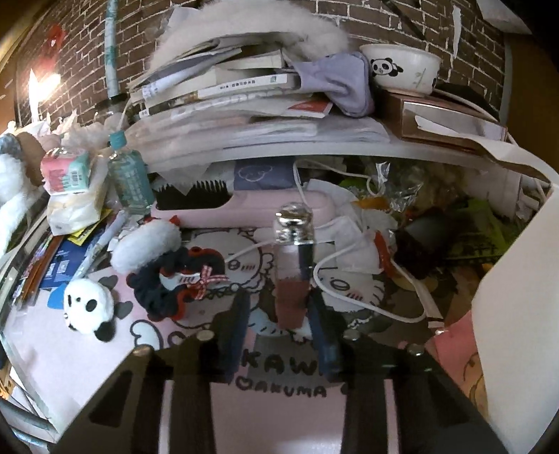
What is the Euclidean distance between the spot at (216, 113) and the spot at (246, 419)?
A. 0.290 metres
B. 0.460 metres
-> A.
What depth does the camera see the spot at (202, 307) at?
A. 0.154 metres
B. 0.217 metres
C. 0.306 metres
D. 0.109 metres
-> A.
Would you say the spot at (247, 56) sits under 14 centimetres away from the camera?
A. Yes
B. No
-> B.
